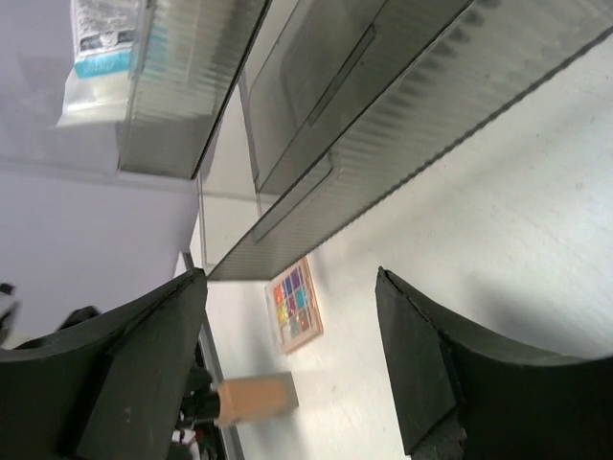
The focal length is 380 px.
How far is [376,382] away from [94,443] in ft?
0.676

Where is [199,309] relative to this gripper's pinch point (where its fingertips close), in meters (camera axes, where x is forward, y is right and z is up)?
(-0.008, -0.034, -0.011)

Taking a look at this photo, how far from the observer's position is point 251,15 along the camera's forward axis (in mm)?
175

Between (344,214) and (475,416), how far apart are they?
0.440 ft

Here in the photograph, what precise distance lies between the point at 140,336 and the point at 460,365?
72 mm

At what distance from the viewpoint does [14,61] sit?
48.4cm

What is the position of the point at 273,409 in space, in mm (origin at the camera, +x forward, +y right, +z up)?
(327, -29, -152)

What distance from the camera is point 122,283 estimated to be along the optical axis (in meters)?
0.753

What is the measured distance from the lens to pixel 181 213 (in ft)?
2.322

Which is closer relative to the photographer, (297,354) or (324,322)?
(324,322)

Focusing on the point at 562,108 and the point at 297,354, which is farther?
the point at 297,354

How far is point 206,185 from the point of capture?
0.913 ft

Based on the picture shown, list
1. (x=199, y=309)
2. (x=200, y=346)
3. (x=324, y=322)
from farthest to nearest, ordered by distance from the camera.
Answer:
(x=200, y=346)
(x=324, y=322)
(x=199, y=309)

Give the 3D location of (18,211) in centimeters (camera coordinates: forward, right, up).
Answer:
(59.6, -46.3, 3.9)

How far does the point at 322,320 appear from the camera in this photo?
1.025 feet

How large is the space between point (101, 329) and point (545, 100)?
0.196 meters

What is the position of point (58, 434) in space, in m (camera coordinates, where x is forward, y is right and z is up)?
(0.064, -0.043, -0.034)

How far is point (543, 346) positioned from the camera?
0.162 meters

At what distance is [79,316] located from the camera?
30.3 cm

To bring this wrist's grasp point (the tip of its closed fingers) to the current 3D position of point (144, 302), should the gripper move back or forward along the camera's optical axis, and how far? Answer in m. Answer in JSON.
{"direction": "back", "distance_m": 0.045}

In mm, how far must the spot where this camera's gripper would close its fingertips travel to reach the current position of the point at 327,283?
164

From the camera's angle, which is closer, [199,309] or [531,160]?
[199,309]

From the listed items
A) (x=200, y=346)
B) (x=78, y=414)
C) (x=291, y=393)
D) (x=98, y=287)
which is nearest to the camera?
(x=78, y=414)

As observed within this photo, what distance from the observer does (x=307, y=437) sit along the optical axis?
316mm

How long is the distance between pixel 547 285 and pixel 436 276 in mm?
61

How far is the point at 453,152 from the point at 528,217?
0.058 meters

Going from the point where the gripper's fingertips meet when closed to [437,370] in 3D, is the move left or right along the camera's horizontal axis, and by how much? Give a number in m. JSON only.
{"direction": "right", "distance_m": 0.035}
